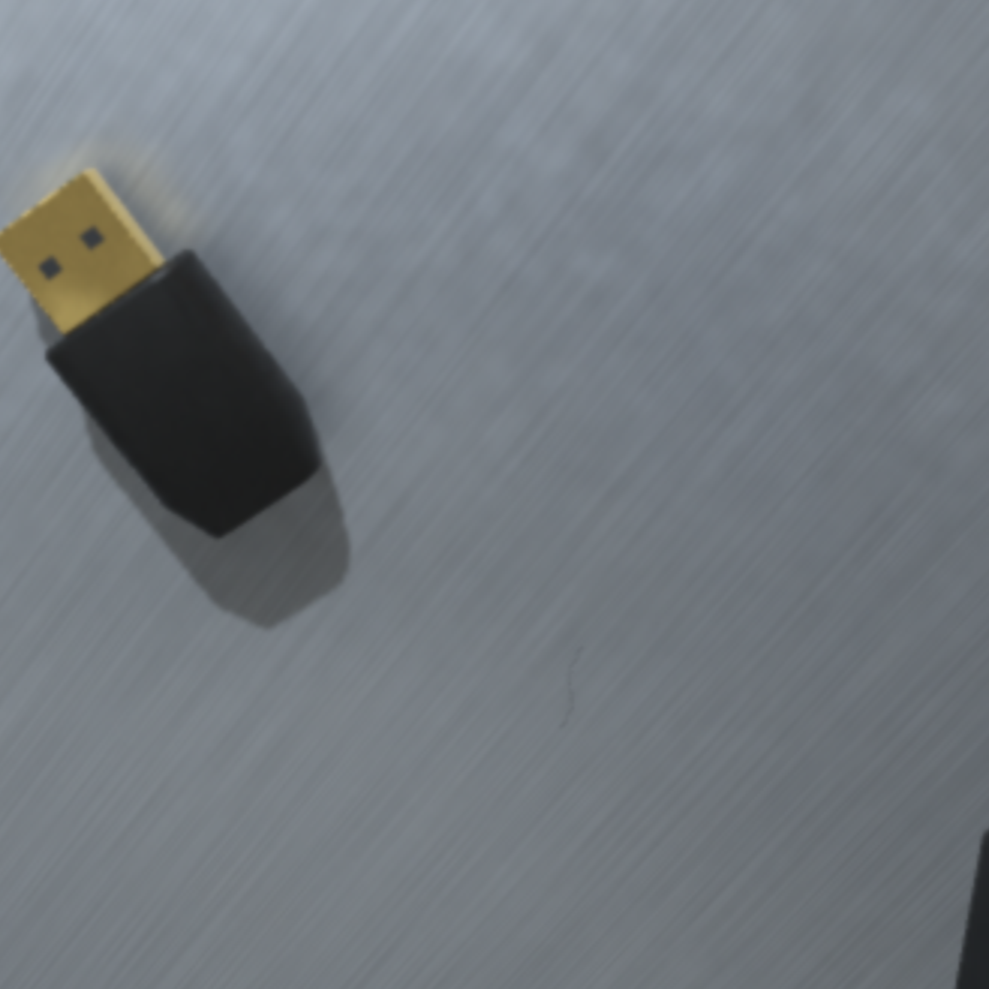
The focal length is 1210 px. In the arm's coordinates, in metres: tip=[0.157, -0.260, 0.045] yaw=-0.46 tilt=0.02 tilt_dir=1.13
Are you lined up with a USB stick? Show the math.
USB stick: at (160, 359)
Going straight down, the gripper lands at: (394, 629)
Error right in the image ≈ -0.025 m
Error up in the image ≈ 0.035 m
Image right, in the arm's axes = (cos(yaw), sin(yaw)) = (cos(-0.46), sin(-0.46)) = (0.896, -0.444)
Image up, in the arm's axes = (-sin(yaw), cos(yaw)) = (0.444, 0.896)
Move = error right × image right + error up × image up = -0.025 × (0.896, -0.444) + 0.035 × (0.444, 0.896) = (-0.007, 0.042) m
New position = tip + move = (0.157, -0.260) + (-0.007, 0.042) = (0.150, -0.218) m
Length of the move = √((-0.007)² + 0.042²) = 0.043 m
Lined up (within 0.02 m)? 0.043 ≥ 0.02, so no
